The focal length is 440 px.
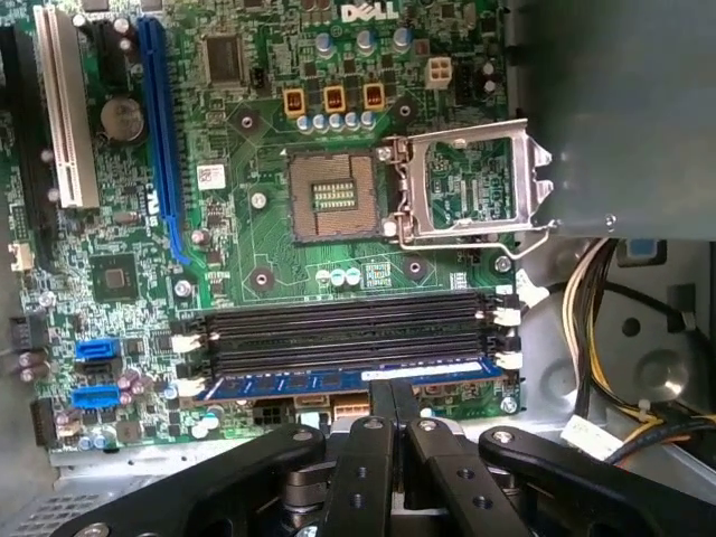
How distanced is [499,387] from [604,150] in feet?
0.412

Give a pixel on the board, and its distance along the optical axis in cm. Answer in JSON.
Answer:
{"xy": [258, 235], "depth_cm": 21.4}

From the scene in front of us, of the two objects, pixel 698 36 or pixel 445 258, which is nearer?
pixel 698 36

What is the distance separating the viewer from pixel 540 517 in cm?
10.0

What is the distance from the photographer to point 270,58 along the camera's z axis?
206 millimetres

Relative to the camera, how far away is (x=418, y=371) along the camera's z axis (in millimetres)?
199

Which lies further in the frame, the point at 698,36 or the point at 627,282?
the point at 627,282

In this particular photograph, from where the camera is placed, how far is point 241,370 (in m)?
0.216

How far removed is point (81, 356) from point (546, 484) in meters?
0.209

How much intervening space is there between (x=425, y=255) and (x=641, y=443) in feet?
0.400

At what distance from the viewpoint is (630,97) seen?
134mm

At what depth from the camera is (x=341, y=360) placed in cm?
21.5

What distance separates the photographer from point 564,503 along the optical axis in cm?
9.4

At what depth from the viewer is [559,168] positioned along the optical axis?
0.593 feet

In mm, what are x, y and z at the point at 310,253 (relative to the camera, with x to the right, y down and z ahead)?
(-24, -10, 216)

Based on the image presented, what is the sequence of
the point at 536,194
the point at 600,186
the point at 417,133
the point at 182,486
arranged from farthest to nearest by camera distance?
the point at 417,133 > the point at 536,194 > the point at 600,186 > the point at 182,486

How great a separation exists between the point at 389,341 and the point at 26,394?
18.0 centimetres

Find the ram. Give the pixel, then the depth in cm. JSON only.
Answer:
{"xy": [347, 385], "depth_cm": 19.9}

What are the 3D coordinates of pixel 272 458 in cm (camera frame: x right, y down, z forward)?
(-2.0, 4.2, 10.1)
